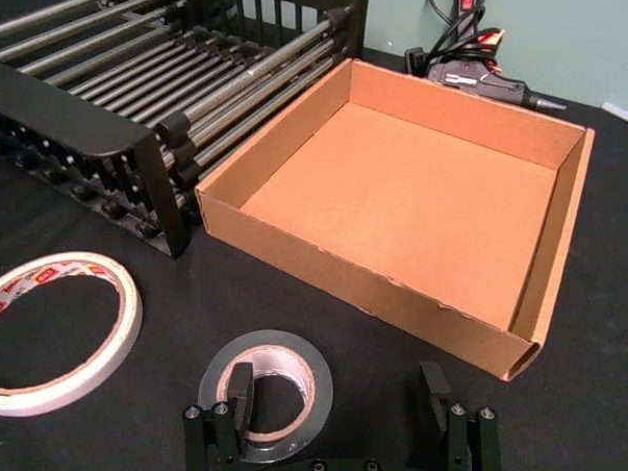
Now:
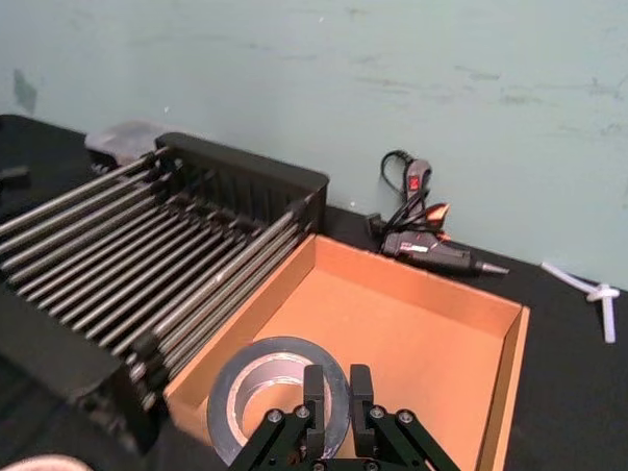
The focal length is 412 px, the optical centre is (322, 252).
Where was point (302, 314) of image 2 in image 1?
[337, 142]
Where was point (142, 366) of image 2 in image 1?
[171, 153]
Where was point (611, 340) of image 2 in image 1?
out of view
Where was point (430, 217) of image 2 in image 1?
[482, 42]
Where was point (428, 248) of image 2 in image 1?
[477, 80]
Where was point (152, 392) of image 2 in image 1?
[182, 191]
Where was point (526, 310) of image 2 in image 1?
[590, 132]
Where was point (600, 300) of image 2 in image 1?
out of view
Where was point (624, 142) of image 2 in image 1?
out of view
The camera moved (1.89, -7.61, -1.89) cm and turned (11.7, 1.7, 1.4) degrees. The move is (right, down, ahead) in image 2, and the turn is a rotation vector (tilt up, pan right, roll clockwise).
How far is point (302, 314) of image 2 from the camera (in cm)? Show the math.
In image 1: (337, 142)
Lens distortion: small
Without the rotation = (337, 142) rotated by (-11.7, -1.7, -1.4) degrees = (323, 228)
Shift in y = 228 - 314 = -86 px
Pixels from centre = 228 - 252 = -24 px
Depth = (focal length * move down - pixels from centre * move ahead) / shift = (412 * (-7.61) - (-24) * (-1.89)) / (-86) = (-3135.32 - 45.36) / (-86) = -3180.68 / (-86) = 37.0 cm
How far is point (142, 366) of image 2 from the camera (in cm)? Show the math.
In image 1: (171, 153)
Lens distortion: small
Without the rotation = (171, 153) rotated by (-11.7, -1.7, -1.4) degrees = (160, 242)
Shift in y = 242 - 366 = -124 px
Pixels from centre = 242 - 252 = -10 px
Depth = (focal length * move down - pixels from centre * move ahead) / shift = (412 * (-7.61) - (-10) * (-1.89)) / (-124) = (-3135.32 - 18.9) / (-124) = -3154.22 / (-124) = 25.4 cm
